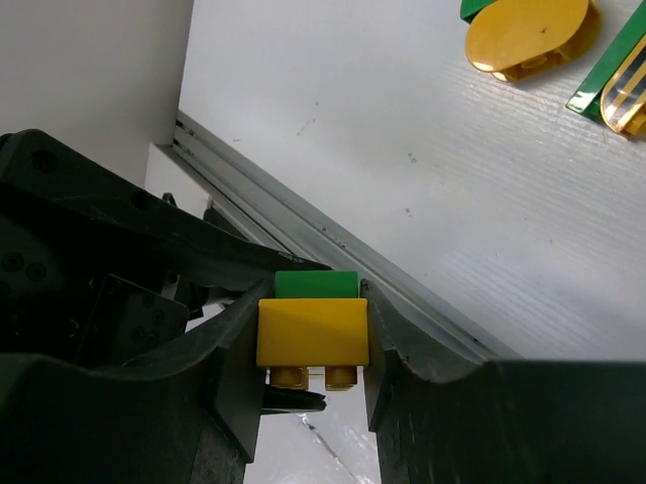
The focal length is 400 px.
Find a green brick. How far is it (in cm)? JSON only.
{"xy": [295, 284], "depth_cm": 13.8}
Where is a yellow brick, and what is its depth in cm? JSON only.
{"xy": [301, 332], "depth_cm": 11.3}
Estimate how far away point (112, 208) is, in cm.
13.7
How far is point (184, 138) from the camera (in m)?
0.576
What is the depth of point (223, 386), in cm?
8.1
